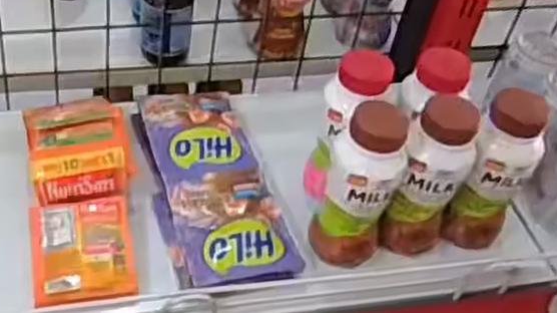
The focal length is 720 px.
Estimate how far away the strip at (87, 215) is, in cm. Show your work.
Endpoints: (76, 101), (87, 301)
Physical span ~ 16.0 cm
Span in the image = sqrt((87 - 76)**2 + (301 - 101)**2) = 200 px
Distance = focal length * physical span / span in the image = 720 * 16.0 / 200 = 57.6 cm
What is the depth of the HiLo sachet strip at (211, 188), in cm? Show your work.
Endpoints: (186, 95), (248, 281)
Physical span ~ 16.7 cm
Span in the image = sqrt((248 - 186)**2 + (281 - 95)**2) = 196 px
Distance = focal length * physical span / span in the image = 720 * 16.7 / 196 = 61.3 cm
